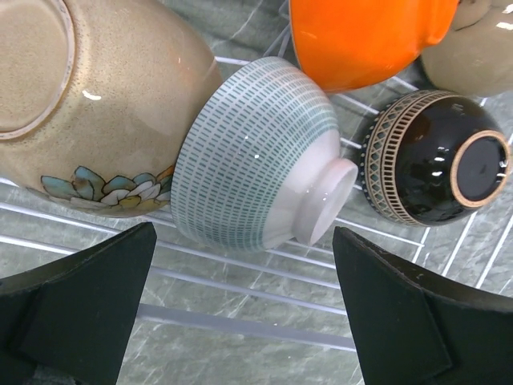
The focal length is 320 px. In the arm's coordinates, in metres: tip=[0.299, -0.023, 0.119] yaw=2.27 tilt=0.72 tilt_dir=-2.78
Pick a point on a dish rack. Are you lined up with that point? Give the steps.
Dish rack: pixel (273, 302)
Spot straight below the gripper: (242, 231)
Gap right in the picture ≈ 0.057 m
Gap up in the picture ≈ -0.112 m
Picture right, in the arm's axes = (cos(yaw), sin(yaw)) = (cos(2.27), sin(2.27)) = (-0.644, 0.765)
Picture up, in the arm's axes = (-sin(yaw), cos(yaw)) = (-0.765, -0.644)
Move = gap right × picture right + gap up × picture up = 0.057 × (-0.644, 0.765) + (-0.112) × (-0.765, -0.644) = (0.049, 0.116) m
Goal = tip + move = (0.299, -0.023) + (0.049, 0.116) = (0.348, 0.093) m
Length of the move = √(0.049² + 0.116²) = 0.126 m
Lined up (within 0.02 m)? 0.126 ≥ 0.02, so no
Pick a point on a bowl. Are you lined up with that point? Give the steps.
Bowl: pixel (435, 164)
Spot straight below the gripper: (242, 231)
Gap right in the picture ≈ 0.140 m
Gap up in the picture ≈ 0.026 m
Picture right, in the arm's axes = (cos(yaw), sin(yaw)) = (cos(2.27), sin(2.27)) = (-0.644, 0.765)
Picture up, in the arm's axes = (-sin(yaw), cos(yaw)) = (-0.765, -0.644)
Move = gap right × picture right + gap up × picture up = 0.140 × (-0.644, 0.765) + 0.026 × (-0.765, -0.644) = (-0.110, 0.090) m
Goal = tip + move = (0.299, -0.023) + (-0.110, 0.090) = (0.189, 0.067) m
Length of the move = √((-0.110)² + 0.090²) = 0.142 m
Lined up (within 0.02 m)? 0.142 ≥ 0.02, so no
